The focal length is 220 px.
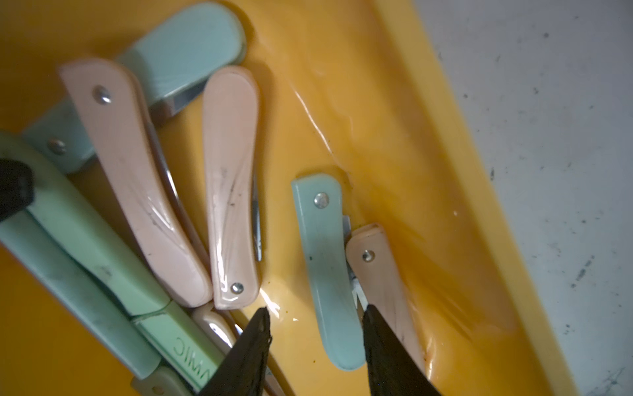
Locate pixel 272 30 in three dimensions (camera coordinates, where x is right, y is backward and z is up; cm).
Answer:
(-1.7, -9.1, 6.3)

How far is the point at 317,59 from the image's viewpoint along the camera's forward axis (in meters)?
0.094

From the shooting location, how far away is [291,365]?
12.2 centimetres

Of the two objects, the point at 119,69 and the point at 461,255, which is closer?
the point at 119,69

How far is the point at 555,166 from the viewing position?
11.0cm

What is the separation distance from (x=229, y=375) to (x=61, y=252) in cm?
8.1

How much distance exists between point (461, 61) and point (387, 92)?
0.114 ft

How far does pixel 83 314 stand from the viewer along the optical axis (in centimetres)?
8.4

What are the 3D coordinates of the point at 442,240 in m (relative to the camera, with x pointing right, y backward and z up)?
(0.067, -0.115, -0.022)

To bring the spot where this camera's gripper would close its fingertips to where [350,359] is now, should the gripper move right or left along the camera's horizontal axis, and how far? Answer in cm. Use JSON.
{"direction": "right", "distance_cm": 1.8}

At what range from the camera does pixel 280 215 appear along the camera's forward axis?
10.5 centimetres

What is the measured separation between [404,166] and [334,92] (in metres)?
0.046

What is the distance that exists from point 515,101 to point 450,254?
0.244 ft

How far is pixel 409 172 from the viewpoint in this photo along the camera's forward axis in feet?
0.348

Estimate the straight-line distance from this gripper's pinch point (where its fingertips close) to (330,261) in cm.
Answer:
2.4

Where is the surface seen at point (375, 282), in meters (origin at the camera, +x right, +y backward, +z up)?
(0.030, -0.106, -0.039)

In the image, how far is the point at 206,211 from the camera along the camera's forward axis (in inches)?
4.03

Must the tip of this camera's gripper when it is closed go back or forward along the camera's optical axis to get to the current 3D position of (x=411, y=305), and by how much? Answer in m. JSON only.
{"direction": "forward", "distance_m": 0.024}

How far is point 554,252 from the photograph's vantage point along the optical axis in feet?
0.393

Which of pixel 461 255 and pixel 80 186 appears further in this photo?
pixel 461 255

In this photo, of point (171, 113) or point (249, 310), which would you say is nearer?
point (171, 113)

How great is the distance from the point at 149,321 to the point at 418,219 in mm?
129

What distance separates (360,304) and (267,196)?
0.217ft

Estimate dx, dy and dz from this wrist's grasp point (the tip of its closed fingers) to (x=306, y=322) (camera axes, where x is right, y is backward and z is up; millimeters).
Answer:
(-4, -22, -13)

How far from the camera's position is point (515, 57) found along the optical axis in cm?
9.8
